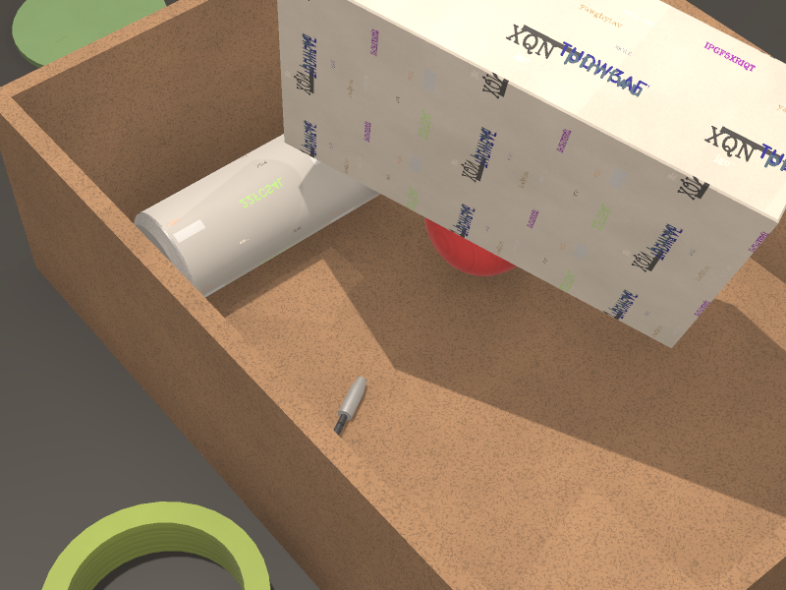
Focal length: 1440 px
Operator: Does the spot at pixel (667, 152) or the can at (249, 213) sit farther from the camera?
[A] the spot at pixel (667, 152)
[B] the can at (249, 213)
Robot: [B] the can at (249, 213)
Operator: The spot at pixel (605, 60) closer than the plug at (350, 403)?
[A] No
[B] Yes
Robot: [B] Yes
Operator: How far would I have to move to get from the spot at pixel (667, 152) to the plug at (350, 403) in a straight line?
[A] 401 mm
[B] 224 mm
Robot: [B] 224 mm
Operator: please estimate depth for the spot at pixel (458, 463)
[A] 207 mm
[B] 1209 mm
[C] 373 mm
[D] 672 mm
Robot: [D] 672 mm
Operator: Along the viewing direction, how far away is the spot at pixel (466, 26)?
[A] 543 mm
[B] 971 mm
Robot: [A] 543 mm
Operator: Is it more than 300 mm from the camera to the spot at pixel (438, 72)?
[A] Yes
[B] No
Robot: [A] Yes
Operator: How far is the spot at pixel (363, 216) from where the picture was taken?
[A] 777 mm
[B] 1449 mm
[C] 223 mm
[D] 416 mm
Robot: [A] 777 mm
